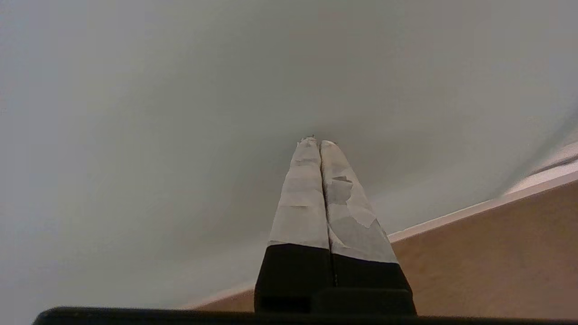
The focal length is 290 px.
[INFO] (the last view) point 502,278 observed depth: 57.9 cm
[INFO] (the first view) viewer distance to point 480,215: 62.6 cm
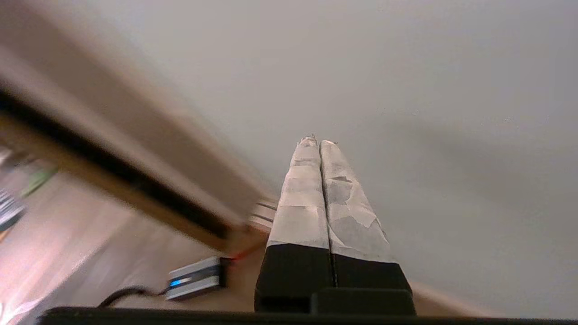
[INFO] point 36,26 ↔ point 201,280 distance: 81.4 cm
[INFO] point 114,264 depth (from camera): 130.9 cm
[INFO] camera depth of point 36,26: 51.4 cm
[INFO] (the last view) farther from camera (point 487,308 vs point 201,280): Point 201,280
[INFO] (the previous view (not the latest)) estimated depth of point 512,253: 58.7 cm
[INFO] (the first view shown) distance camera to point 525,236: 58.9 cm
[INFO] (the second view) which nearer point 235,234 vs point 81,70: Point 81,70
